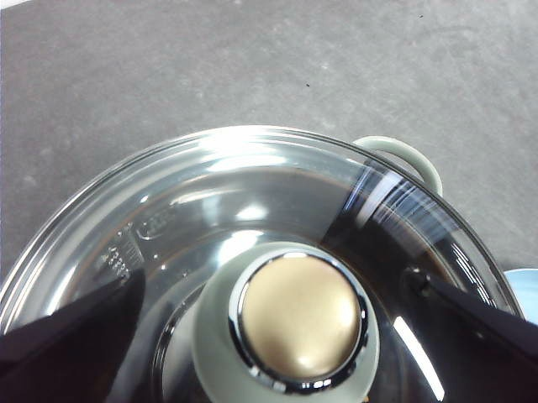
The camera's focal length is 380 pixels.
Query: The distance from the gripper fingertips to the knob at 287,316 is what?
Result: 0.015 metres
